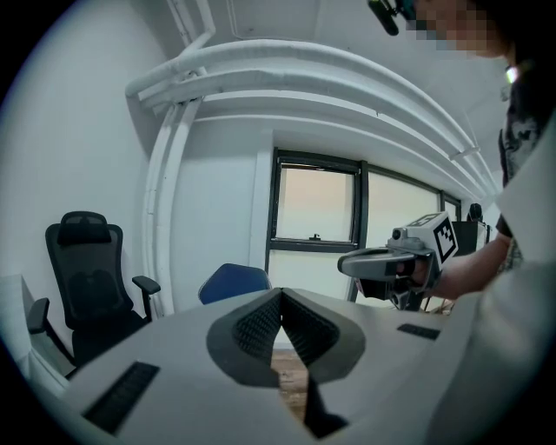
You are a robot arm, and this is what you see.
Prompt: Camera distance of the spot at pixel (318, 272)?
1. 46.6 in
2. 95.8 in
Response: 1

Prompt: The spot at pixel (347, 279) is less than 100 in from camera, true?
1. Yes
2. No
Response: 1

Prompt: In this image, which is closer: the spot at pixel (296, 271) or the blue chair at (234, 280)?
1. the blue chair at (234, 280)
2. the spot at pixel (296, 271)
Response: 1

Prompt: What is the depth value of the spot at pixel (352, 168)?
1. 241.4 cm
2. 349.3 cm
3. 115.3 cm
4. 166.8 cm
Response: 3

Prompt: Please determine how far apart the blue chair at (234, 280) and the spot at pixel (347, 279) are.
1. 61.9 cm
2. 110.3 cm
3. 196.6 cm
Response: 2

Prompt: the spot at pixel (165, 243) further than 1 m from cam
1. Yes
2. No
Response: 2

